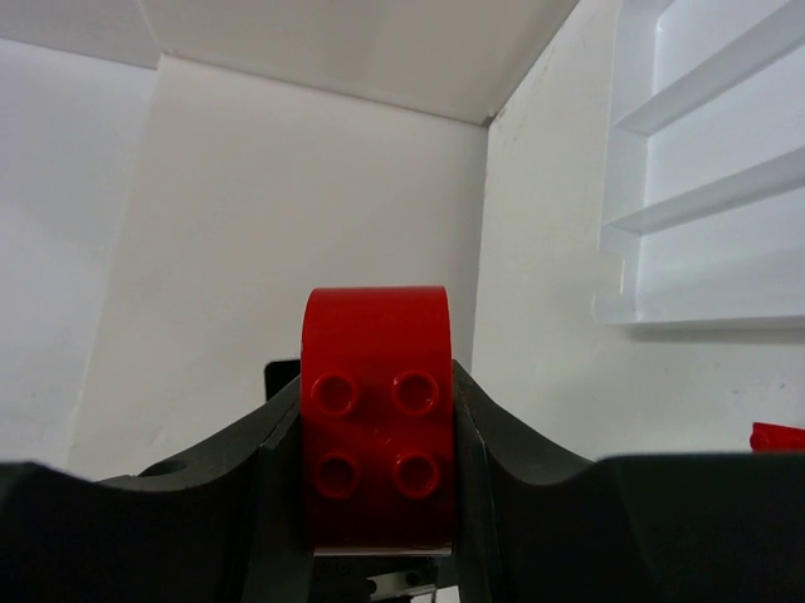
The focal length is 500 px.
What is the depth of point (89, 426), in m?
0.685
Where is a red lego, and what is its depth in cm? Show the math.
Position in the image: (375, 344)
Endpoints: (374, 287), (379, 550)
Size in pixels = sqrt((379 - 374)^2 + (550 - 287)^2) = 263 px
Real size ≈ 5.7 cm
Distance = focal length * real size / size in pixels = 500 * 5.7 / 263 = 10.8 cm
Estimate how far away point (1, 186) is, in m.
0.734
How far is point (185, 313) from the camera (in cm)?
73.6
